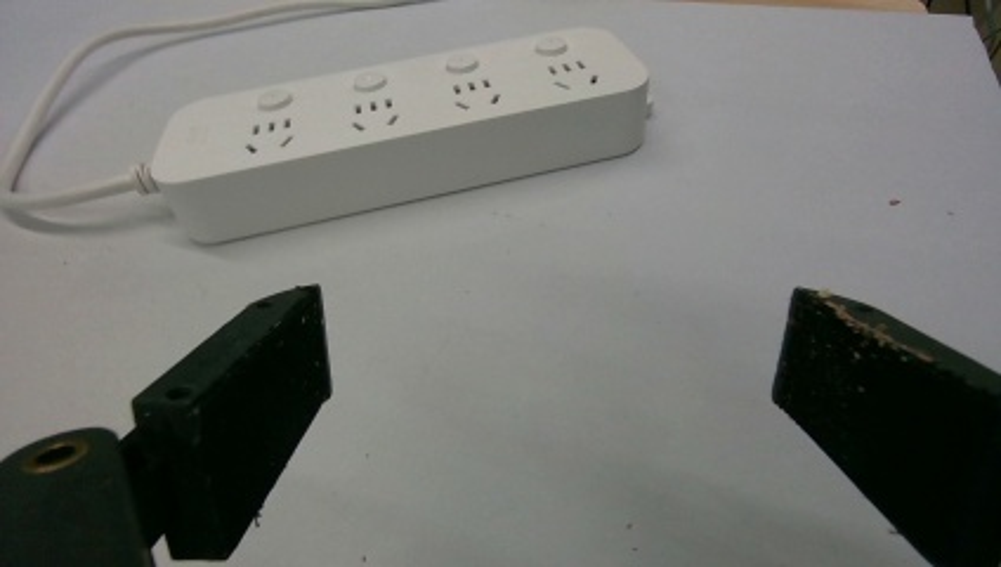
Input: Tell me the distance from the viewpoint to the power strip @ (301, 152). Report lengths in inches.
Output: 7.6 in
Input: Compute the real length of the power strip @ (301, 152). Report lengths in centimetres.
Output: 19.4 cm
